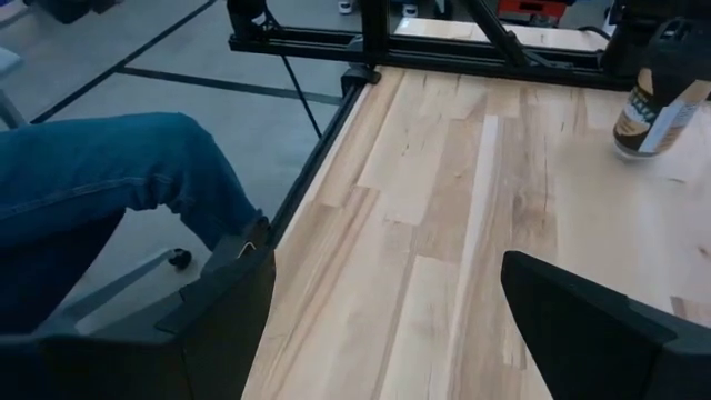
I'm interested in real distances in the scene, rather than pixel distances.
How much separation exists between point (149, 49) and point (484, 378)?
9.232 ft

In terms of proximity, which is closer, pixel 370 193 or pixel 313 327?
pixel 313 327

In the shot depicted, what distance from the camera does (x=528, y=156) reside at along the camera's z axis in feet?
1.446

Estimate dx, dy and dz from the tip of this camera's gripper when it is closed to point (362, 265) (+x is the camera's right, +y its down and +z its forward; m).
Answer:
(-0.005, 0.042, 0.247)

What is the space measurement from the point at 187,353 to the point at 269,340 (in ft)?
0.895

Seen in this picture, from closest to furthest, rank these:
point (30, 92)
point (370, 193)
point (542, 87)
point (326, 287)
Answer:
point (326, 287), point (370, 193), point (542, 87), point (30, 92)

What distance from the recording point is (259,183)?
149.8 centimetres

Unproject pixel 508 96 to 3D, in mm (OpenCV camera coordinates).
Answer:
(221, -157, 524)

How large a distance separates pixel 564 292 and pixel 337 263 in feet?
0.950

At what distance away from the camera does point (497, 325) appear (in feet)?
1.013

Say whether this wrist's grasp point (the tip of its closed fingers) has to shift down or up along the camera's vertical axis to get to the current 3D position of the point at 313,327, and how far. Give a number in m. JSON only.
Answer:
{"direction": "down", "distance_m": 0.091}

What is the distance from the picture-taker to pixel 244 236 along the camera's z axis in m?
0.325

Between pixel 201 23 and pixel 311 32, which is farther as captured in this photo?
pixel 201 23

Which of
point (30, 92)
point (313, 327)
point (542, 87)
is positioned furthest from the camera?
point (30, 92)

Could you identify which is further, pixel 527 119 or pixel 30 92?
pixel 30 92

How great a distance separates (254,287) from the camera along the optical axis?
0.293 feet

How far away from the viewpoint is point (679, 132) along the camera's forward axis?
363mm

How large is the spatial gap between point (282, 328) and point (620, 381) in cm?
28.9

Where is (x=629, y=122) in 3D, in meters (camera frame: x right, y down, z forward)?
(0.289, -0.085, 0.378)

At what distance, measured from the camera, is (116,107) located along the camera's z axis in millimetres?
1942

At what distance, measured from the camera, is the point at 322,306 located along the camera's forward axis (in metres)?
0.330

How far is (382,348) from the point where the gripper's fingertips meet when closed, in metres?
0.220

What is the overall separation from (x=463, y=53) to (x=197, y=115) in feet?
5.345

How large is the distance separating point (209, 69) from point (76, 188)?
1.890m

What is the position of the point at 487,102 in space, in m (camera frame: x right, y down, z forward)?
(0.187, -0.144, 0.516)

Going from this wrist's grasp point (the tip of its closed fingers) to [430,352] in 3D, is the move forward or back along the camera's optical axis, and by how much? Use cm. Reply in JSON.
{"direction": "forward", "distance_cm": 18.9}

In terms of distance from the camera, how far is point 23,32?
2648 millimetres
